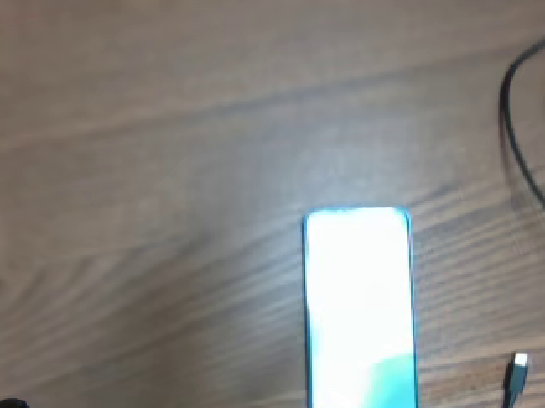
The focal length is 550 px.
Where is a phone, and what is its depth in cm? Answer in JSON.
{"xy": [358, 237], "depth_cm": 38.6}
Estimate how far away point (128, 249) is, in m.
0.382
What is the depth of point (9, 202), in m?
0.379
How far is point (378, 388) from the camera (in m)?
0.376
